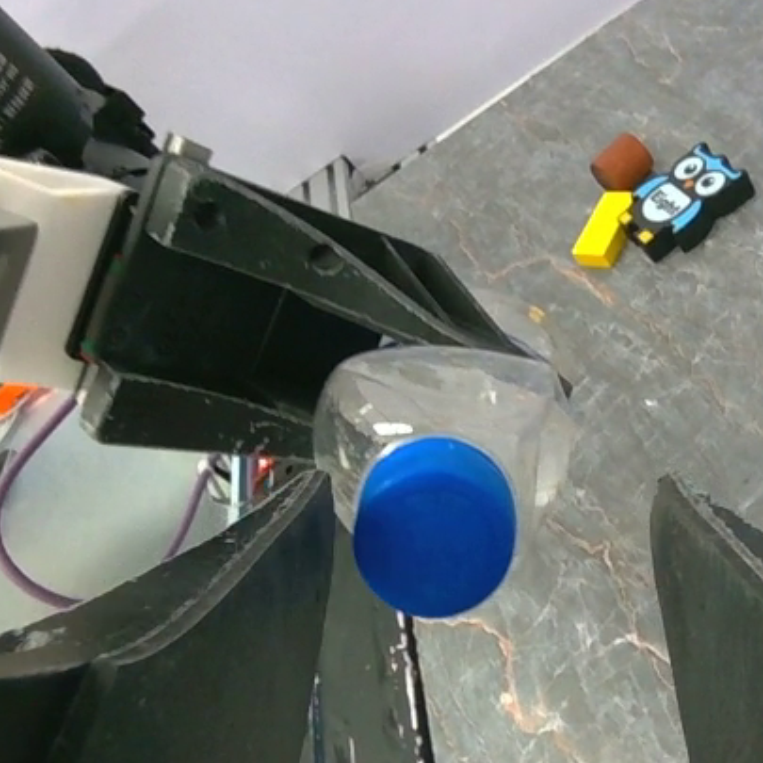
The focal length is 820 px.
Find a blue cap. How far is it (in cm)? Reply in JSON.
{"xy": [436, 513], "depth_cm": 14.2}
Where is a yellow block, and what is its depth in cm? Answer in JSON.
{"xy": [601, 240], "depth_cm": 49.0}
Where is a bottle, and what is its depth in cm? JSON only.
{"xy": [436, 451], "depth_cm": 14.7}
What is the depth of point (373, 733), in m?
0.398
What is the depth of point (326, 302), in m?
0.227
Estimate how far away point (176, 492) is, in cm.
60.8
